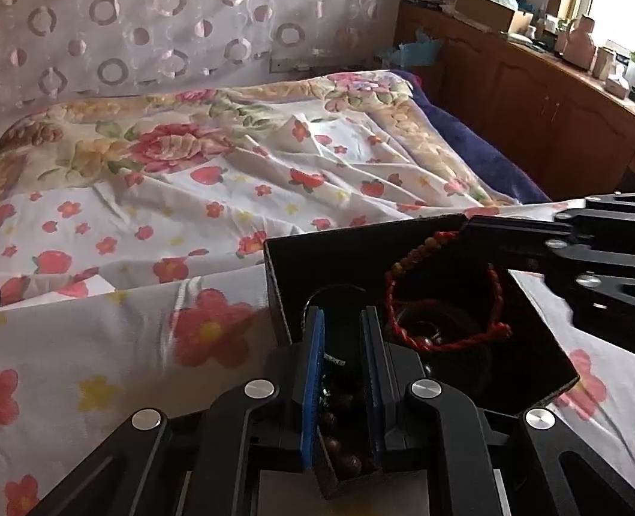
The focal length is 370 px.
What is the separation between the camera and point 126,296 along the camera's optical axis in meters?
0.23

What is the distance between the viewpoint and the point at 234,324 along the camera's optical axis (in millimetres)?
221

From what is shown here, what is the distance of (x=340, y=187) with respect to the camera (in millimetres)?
754

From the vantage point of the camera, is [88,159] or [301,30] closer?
[88,159]

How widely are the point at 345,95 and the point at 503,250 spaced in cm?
107.5

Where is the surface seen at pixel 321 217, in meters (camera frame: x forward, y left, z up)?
(0.685, -0.007, 0.076)

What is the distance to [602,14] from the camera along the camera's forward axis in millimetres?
1104

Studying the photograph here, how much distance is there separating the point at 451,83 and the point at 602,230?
177.8 centimetres

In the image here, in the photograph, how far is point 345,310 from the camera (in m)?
0.23

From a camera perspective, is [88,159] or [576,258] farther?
[88,159]

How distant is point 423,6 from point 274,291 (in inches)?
81.36

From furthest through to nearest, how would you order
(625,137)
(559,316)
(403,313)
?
(625,137) > (559,316) > (403,313)

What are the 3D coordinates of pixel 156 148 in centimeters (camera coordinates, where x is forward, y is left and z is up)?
(83.1, 40.6, 26.5)

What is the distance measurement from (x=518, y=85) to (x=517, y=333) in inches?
59.00

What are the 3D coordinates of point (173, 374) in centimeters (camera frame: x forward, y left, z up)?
(19.4, 8.3, -6.8)

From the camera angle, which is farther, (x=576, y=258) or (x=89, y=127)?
(x=89, y=127)

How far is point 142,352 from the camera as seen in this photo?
0.20m

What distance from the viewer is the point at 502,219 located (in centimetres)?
15.4

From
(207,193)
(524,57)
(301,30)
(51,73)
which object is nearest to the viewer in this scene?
(207,193)

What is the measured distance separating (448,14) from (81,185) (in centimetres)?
178.0

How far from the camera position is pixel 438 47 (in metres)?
1.55

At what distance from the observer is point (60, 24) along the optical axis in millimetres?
1135

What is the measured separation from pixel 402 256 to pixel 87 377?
20.8cm
